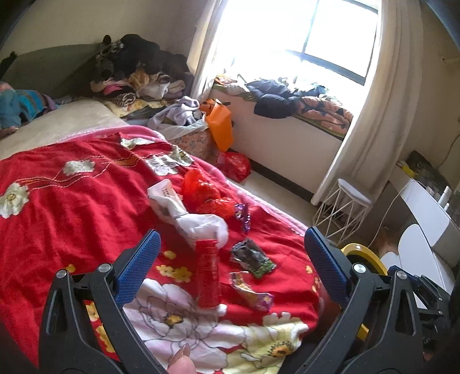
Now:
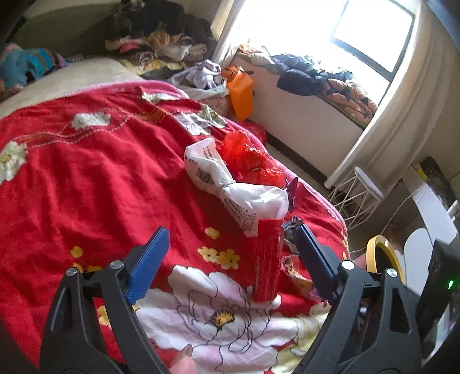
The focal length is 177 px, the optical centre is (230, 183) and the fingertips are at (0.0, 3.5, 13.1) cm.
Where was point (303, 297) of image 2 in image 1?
[250, 307]
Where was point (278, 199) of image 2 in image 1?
[212, 224]
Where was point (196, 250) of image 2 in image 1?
[155, 267]
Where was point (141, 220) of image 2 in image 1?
[115, 245]
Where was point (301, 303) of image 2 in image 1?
[249, 313]
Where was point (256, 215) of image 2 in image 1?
[198, 238]
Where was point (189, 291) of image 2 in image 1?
[148, 296]
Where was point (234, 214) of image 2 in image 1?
[186, 239]
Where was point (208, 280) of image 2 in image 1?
[161, 289]
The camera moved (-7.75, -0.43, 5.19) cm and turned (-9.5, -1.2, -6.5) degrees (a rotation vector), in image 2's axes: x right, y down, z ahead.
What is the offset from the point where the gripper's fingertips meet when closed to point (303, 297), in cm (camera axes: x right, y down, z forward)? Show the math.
In image 1: (250, 307)
Lens distortion: too large to triangulate
Depth by eye ~ 18.2 cm
Right of the camera ~ 9.7 cm
Down from the camera ~ 15.0 cm
From the fingertips = (right, down, depth) - fingertips = (9.7, 15.0, 18.2) - (0.0, 3.5, 13.1) = (9.7, 11.5, 5.1) cm
Is that point where the fingertips would close? no
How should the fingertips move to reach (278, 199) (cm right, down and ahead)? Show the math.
In image 1: (212, 224)
Lens distortion: small
With the camera's turn undone = (212, 224) rotated by (9.5, 1.2, 6.5) degrees = (213, 192)
Shift in x = 213 - 278 = -65 px
Pixels from centre = 213 - 230 = -17 px
Depth = (focal length * move right - pixels from centre * move ahead) / shift = (177 * (-7.75) - (-17) * 5.19) / (-65) = (-1371.75 - (-88.23)) / (-65) = -1283.52 / (-65) = 19.7 cm
Right of the camera ~ 5.5 cm
Down from the camera ~ 1.9 cm
From the fingertips = (right, down, depth) - fingertips = (5.5, 1.9, 19.7) - (0.0, 3.5, 13.1) = (5.5, -1.6, 6.6) cm
Is that point where the fingertips would close? no
